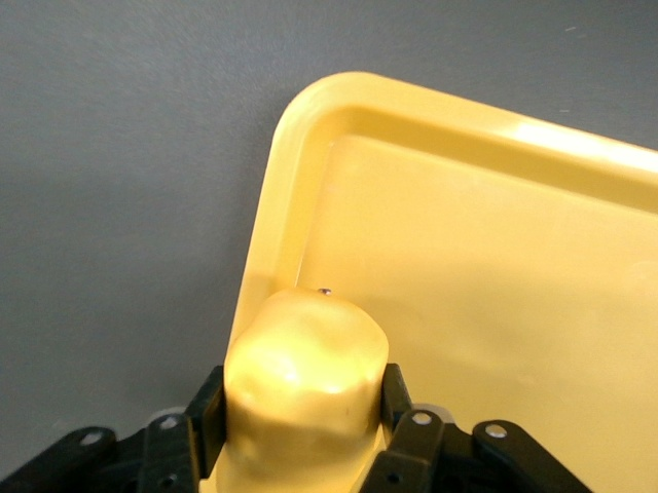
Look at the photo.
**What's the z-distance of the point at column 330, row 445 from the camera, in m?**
About 0.129 meters.

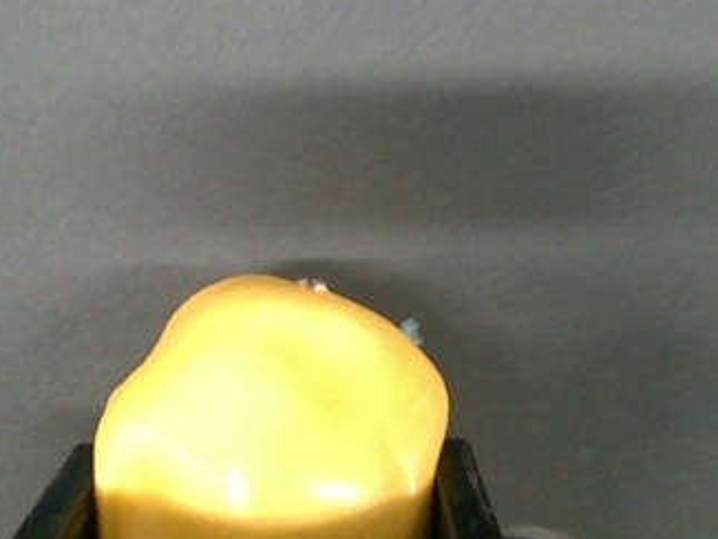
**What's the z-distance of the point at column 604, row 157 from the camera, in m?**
About 0.171 meters.

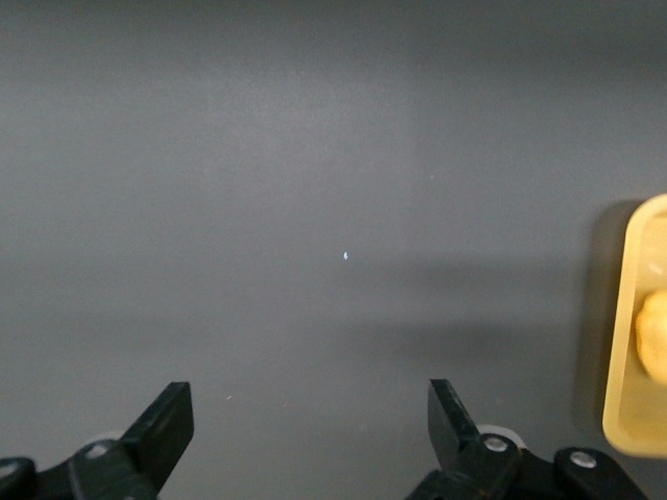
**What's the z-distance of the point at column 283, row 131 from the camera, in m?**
About 0.415 meters.

